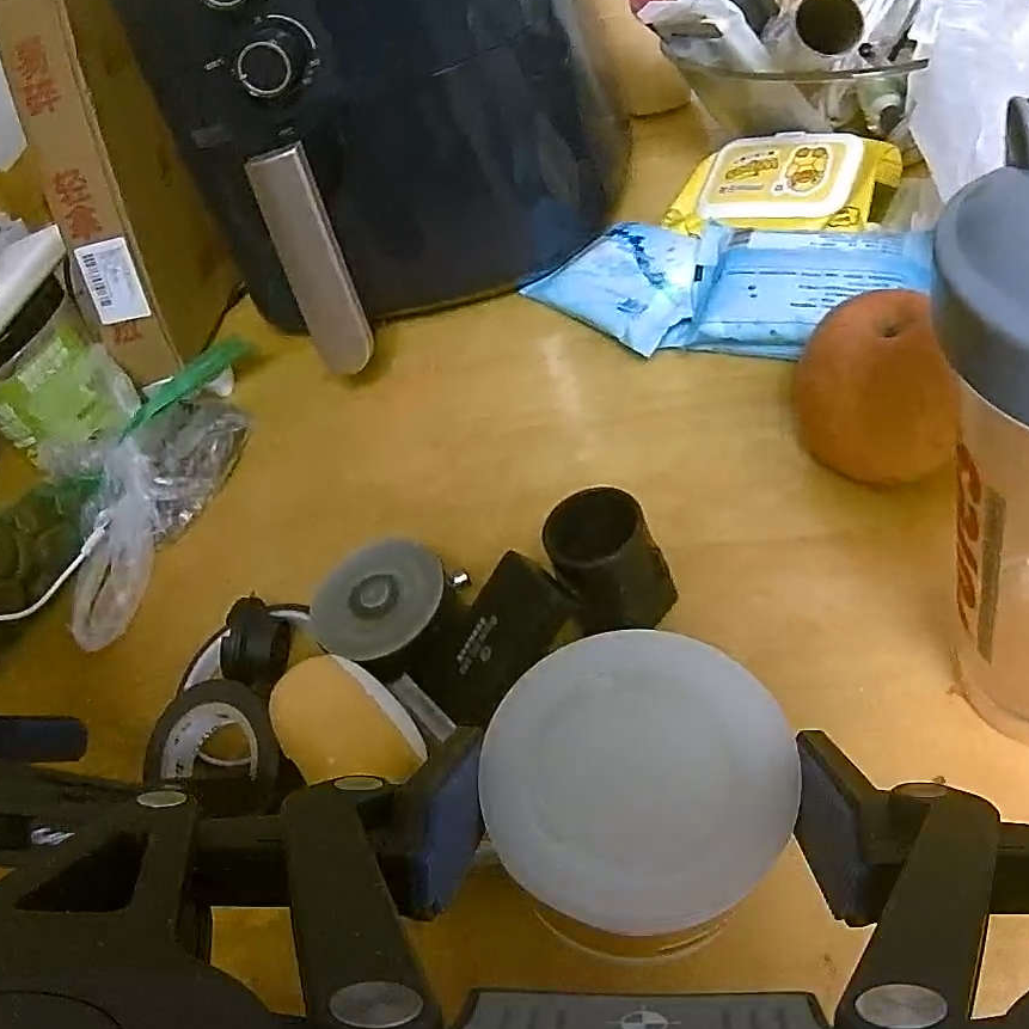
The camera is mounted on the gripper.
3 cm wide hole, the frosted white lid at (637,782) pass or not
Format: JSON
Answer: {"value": false}
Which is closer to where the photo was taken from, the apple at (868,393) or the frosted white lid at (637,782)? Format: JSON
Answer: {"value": "frosted white lid"}
